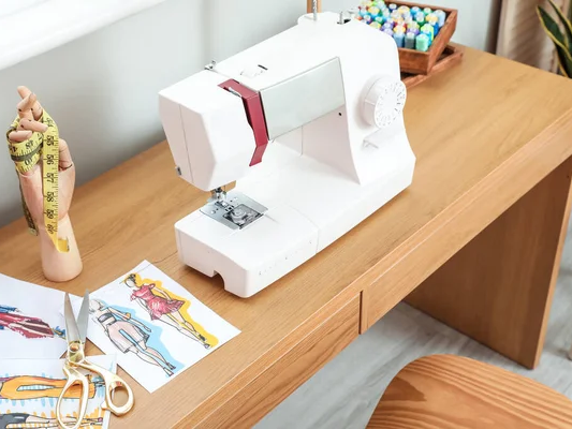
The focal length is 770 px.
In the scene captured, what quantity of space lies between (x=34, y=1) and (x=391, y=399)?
896 mm

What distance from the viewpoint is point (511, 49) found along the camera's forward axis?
2436 millimetres

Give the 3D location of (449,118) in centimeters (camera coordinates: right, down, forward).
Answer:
(33, -19, 155)

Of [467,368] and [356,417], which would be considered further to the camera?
[356,417]

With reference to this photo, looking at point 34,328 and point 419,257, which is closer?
point 34,328

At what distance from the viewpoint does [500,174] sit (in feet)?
4.69

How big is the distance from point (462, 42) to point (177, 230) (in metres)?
1.42

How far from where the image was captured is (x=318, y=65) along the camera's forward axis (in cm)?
112

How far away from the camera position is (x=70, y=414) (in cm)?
99

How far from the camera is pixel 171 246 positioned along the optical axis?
127cm

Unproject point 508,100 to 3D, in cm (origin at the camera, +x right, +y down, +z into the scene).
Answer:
(46, -23, 160)

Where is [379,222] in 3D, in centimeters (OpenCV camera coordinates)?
(16, 1, 130)

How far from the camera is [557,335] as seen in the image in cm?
215

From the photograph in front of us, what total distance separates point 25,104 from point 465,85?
0.95 m

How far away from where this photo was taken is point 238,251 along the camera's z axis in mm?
1132

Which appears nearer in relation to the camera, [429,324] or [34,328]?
[34,328]

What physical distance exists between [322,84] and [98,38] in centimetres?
48

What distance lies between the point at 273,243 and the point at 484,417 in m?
0.48

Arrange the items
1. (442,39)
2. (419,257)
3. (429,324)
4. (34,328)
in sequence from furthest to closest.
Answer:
(429,324) → (442,39) → (419,257) → (34,328)

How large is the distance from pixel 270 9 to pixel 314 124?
0.50 m

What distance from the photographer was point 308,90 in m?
1.12

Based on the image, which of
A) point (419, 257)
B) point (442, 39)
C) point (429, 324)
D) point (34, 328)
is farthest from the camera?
point (429, 324)

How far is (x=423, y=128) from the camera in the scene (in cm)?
153
